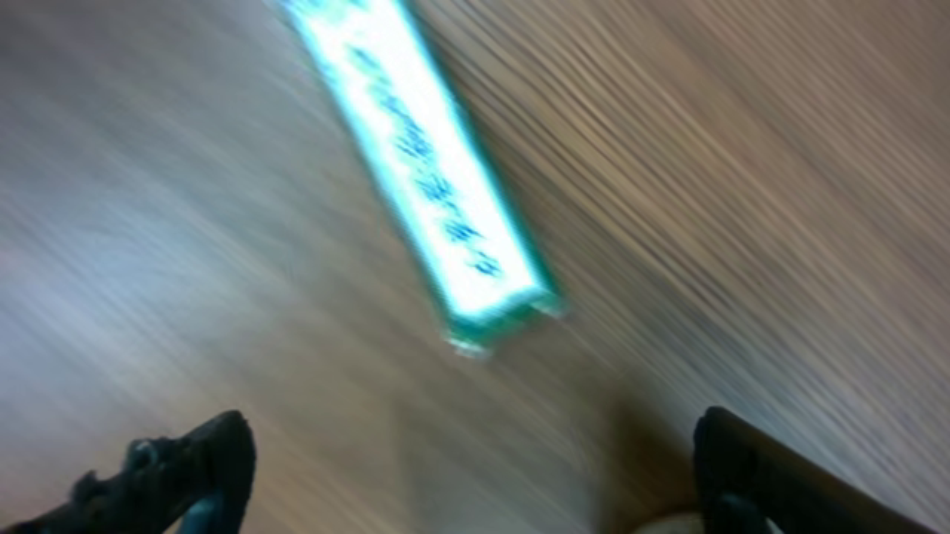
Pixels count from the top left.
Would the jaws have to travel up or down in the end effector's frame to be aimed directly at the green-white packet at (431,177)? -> up
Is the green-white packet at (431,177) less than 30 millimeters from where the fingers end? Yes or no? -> no
